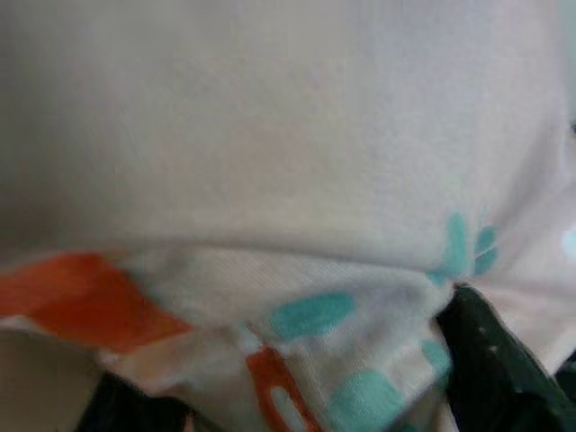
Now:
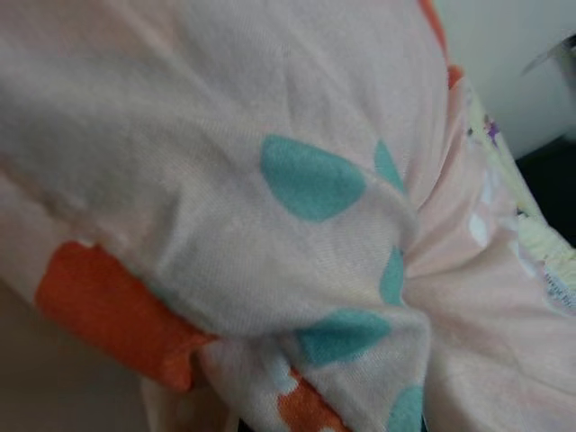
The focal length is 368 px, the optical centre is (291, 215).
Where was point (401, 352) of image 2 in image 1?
moved
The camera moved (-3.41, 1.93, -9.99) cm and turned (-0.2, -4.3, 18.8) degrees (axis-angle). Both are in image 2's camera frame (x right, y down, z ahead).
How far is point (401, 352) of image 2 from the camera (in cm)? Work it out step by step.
In image 1: it moved, so can't triangulate
Estimated depth ≈ 6.6 cm
